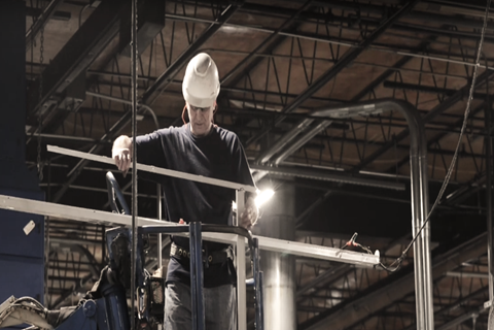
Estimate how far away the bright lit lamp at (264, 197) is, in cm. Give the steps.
Edge pixels: (255, 204), (273, 189)
Actual size ≈ 25.5 cm
Apparent size = √((273 − 255)² + (204 − 189)²) = 23 px
Focal length ≈ 1330 px
Depth = focal length × actual size ÷ apparent size = 1330 × 25.5 ÷ 23 = 1474.6 cm
